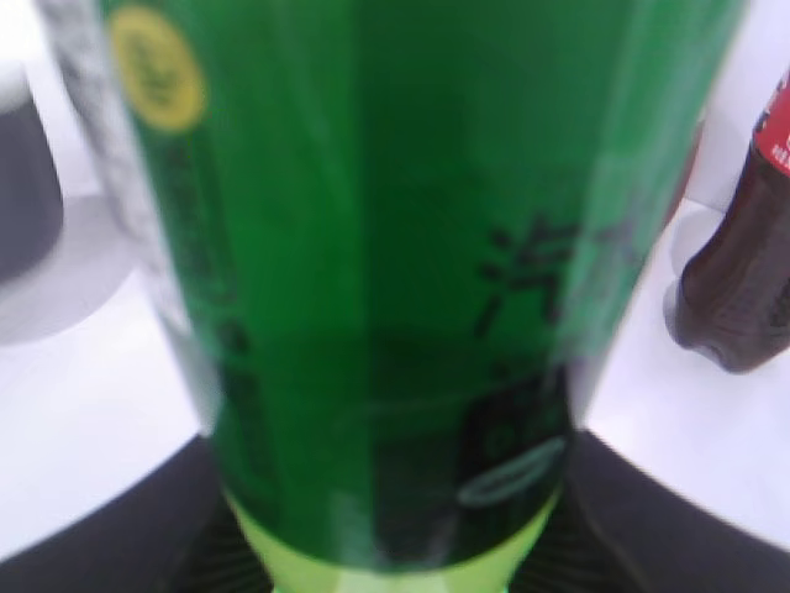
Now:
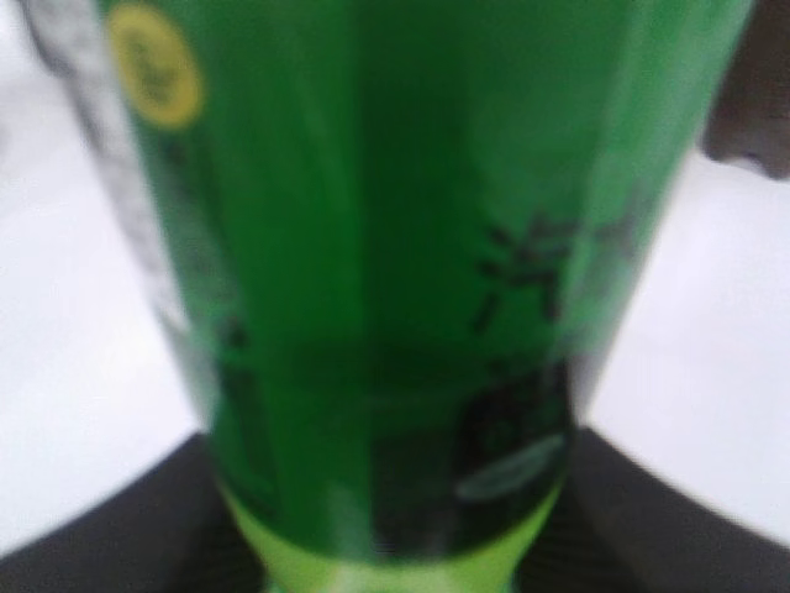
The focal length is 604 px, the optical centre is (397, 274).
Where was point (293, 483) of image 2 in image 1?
on the gripper
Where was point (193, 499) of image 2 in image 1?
on the gripper
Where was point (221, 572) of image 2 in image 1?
on the gripper
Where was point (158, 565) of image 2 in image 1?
on the gripper
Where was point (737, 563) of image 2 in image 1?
on the gripper
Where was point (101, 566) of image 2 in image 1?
on the gripper
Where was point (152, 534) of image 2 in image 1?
on the gripper
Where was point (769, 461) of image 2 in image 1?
out of view
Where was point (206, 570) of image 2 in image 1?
on the gripper
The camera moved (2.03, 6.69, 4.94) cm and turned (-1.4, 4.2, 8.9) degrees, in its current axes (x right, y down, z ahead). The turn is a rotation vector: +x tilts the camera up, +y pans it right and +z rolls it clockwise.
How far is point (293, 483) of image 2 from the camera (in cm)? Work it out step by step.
In image 1: it moves with the camera, so can't triangulate
Depth by eye ≈ 6.7 cm
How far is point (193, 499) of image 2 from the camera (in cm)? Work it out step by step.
In image 1: it moves with the camera, so can't triangulate
Depth by eye ≈ 7.2 cm
